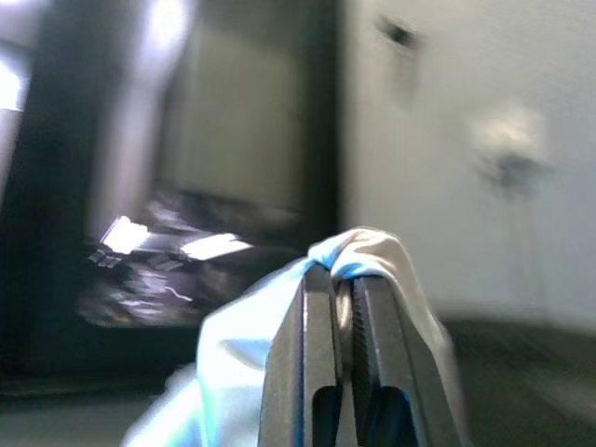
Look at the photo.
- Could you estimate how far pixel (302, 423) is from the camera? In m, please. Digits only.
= 0.063
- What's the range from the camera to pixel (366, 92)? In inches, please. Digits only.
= 33.3
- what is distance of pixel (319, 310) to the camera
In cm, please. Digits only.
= 8.0
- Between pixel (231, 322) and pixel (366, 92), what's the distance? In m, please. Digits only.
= 0.816
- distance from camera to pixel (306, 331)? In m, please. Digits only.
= 0.076
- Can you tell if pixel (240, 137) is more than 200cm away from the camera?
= No
